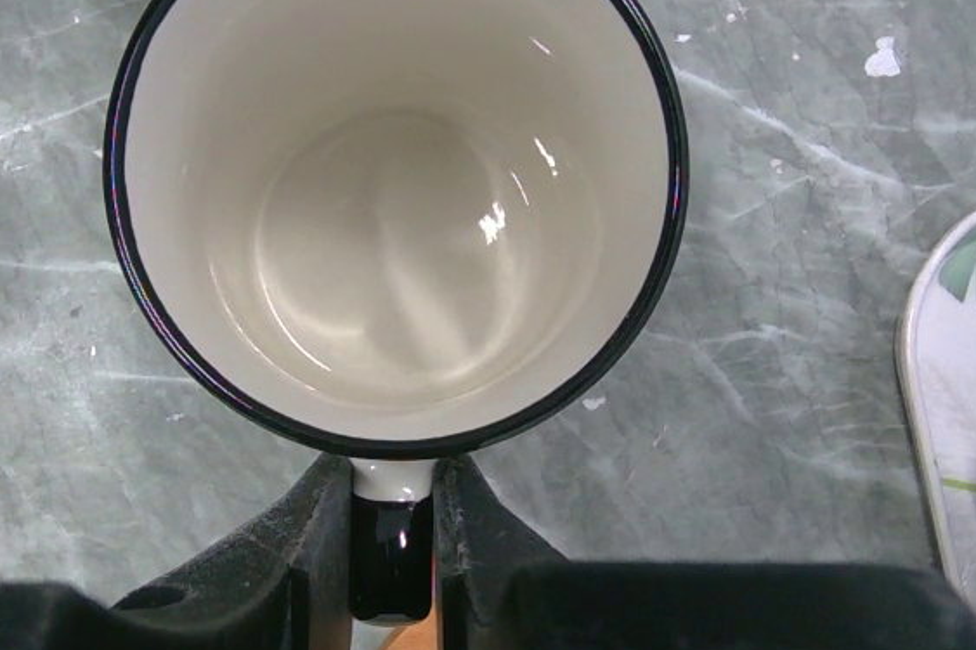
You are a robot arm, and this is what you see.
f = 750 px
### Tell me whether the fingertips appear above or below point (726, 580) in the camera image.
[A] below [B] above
[B] above

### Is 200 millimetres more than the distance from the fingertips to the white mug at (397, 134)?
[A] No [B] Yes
[B] Yes

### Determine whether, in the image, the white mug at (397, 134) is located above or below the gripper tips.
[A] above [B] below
[A] above

